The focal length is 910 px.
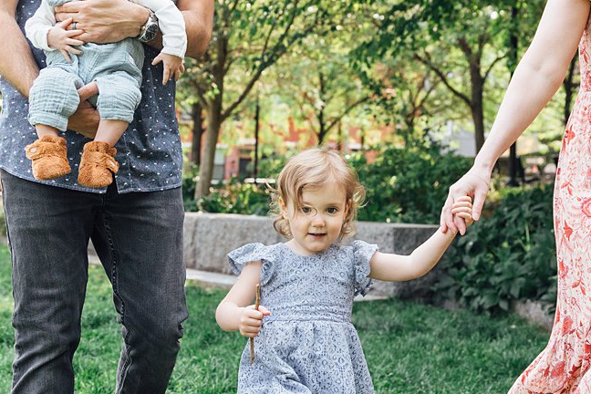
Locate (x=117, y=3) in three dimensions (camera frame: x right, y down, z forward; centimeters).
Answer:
(-46, -51, 244)

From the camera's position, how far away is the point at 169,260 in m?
2.80

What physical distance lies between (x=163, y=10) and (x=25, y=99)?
444 mm

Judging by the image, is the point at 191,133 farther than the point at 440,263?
Yes

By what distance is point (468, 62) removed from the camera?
19.6m

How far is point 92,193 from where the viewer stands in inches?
106

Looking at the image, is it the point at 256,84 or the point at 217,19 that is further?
the point at 256,84

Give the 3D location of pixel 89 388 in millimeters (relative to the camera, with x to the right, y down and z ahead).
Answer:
(-1024, 967, 4897)

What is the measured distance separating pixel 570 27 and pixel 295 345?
1.23m

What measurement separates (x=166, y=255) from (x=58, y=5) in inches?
30.7

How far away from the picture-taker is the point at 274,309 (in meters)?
2.67

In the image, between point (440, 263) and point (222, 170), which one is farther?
point (222, 170)

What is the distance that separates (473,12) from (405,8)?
6.20 ft

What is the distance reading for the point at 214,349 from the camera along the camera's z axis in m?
5.87

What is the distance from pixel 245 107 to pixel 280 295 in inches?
800

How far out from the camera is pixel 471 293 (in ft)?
23.5

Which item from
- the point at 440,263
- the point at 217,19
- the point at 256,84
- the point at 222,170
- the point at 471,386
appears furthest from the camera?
the point at 222,170

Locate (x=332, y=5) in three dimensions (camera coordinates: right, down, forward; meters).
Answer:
(0.53, -2.76, 13.02)

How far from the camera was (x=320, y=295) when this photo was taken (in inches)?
105

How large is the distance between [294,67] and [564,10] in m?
17.1

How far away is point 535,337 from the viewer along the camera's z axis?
599cm

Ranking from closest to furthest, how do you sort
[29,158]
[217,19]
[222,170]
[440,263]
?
[29,158] < [440,263] < [217,19] < [222,170]

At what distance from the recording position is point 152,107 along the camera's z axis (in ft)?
8.91
